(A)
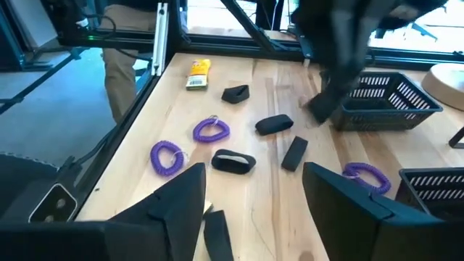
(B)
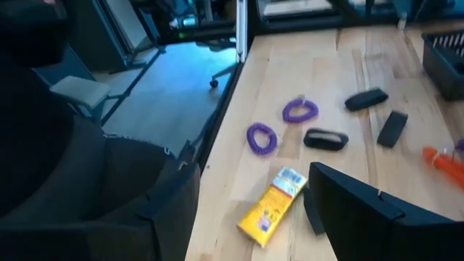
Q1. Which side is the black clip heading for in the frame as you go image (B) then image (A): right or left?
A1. Left.

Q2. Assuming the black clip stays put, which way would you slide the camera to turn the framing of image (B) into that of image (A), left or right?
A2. Right.

